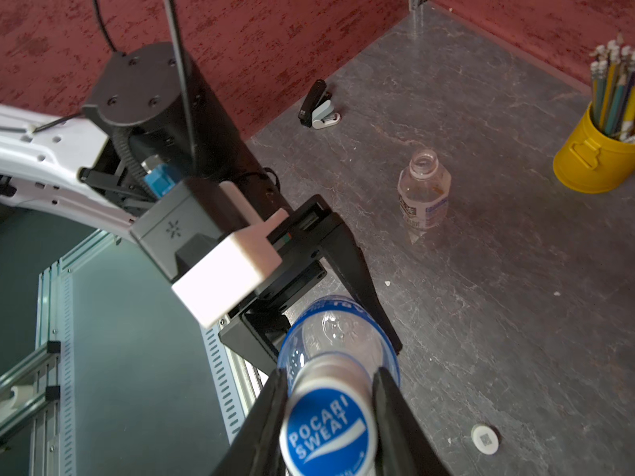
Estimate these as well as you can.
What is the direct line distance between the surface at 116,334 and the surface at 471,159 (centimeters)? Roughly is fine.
85 centimeters
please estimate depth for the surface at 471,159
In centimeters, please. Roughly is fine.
49 centimeters
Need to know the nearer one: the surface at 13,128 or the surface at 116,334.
the surface at 13,128
